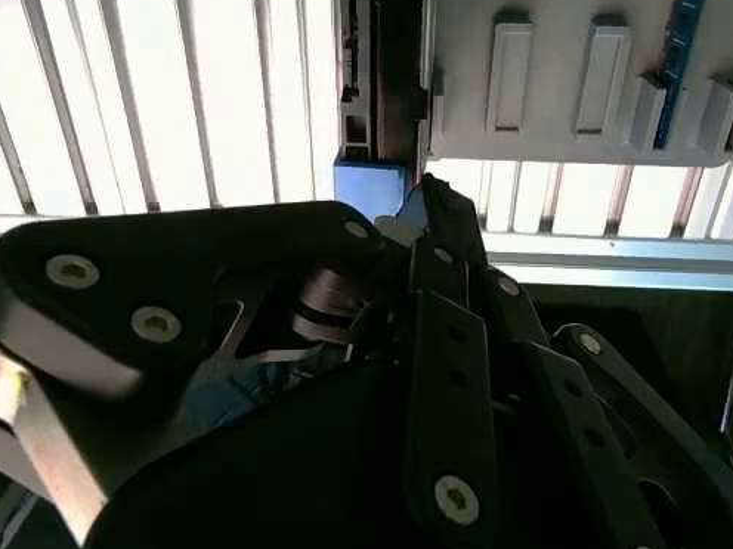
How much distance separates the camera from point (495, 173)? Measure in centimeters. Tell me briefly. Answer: Maybe 32.8 cm.
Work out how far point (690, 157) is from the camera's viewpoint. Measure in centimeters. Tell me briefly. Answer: Roughly 30.3 cm from the viewpoint.
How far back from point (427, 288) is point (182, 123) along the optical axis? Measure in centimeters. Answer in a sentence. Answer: Point (182, 123) sits 22.1 cm further back.
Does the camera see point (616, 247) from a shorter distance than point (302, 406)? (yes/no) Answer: no
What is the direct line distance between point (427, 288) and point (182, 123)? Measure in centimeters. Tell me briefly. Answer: Around 26.4 cm.
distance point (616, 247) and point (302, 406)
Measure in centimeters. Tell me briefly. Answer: About 31.3 cm apart.
